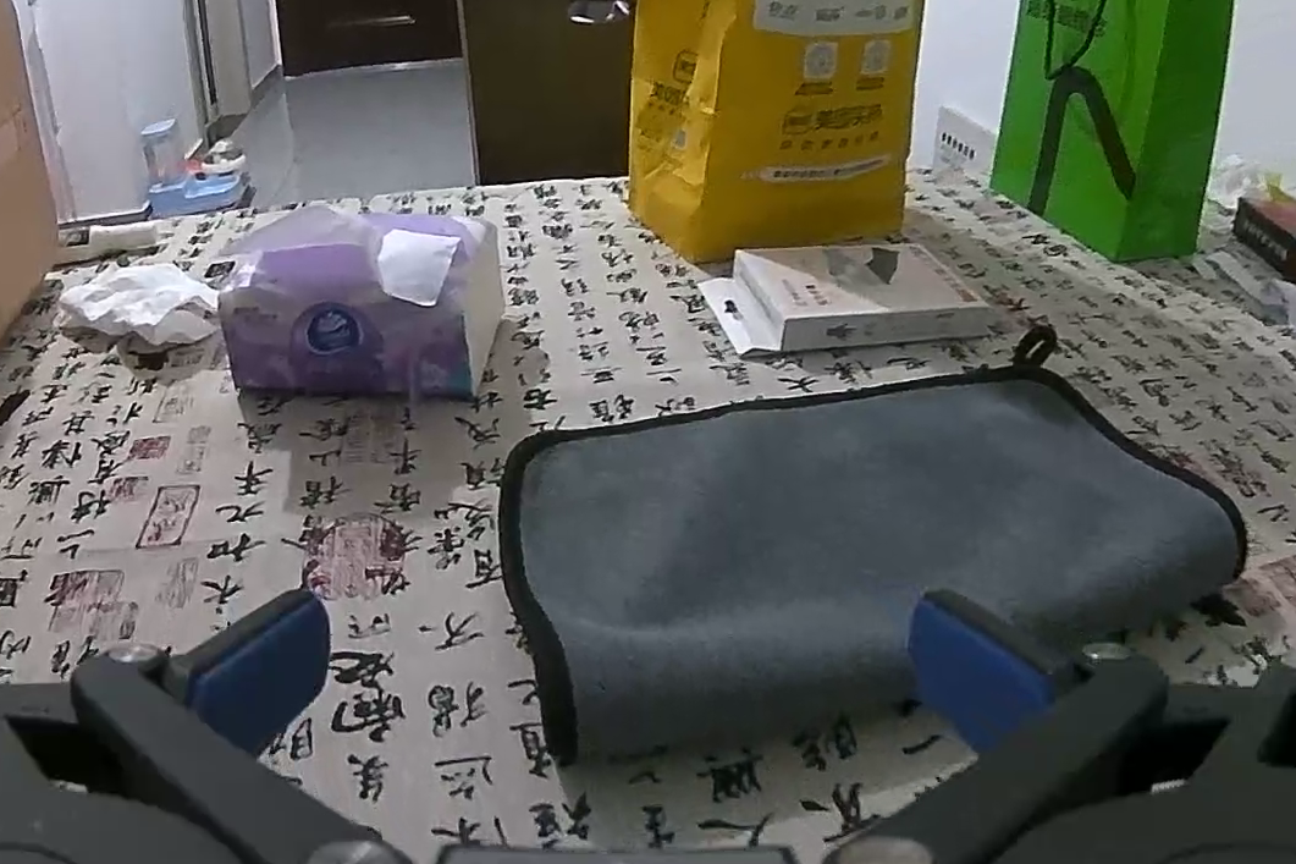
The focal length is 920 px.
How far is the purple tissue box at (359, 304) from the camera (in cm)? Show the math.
Real size ≈ 9.3 cm
Endpoints: (357, 395), (363, 212)
Apparent size = √((363 − 357)² + (395 − 212)²) = 183 px
Depth = focal length × real size / apparent size = 920 × 9.3 / 183 = 46.8 cm
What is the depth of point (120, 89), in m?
2.41
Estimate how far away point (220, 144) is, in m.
3.18
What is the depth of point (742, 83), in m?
0.53
